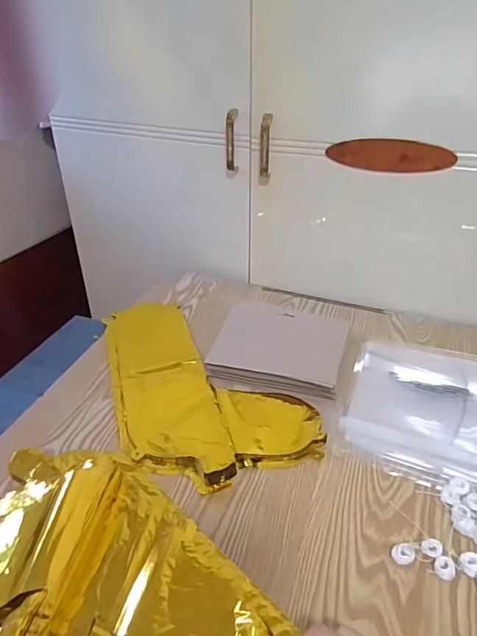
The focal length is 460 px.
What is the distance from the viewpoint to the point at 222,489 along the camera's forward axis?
0.533m

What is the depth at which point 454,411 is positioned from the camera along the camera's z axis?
24.93 inches

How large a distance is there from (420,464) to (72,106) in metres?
0.960

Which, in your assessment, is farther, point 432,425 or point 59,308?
point 59,308

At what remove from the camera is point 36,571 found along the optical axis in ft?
1.371

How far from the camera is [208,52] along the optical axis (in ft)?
3.224

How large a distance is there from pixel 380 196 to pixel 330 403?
36.1cm

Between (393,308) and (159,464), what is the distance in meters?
0.527

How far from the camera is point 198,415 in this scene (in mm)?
621

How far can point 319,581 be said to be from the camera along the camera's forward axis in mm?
447

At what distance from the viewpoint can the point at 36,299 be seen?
131.2cm

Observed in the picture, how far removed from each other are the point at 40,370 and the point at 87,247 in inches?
19.03

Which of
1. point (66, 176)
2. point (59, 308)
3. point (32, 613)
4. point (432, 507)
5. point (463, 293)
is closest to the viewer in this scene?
point (32, 613)

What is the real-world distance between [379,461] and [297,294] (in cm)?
41.6

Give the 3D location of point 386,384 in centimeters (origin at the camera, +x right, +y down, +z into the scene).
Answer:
(22.0, 9.9, 68.3)

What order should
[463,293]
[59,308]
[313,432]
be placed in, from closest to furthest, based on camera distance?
[313,432] → [463,293] → [59,308]

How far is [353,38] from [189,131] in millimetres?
449

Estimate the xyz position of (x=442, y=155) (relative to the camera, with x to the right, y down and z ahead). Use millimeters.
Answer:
(315, -251, 705)

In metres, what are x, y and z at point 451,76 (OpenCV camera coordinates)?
(0.310, -0.350, 0.664)

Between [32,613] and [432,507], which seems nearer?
[32,613]

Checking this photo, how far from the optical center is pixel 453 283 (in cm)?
81.6

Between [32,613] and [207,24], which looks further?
[207,24]

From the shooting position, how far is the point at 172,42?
3.193 feet
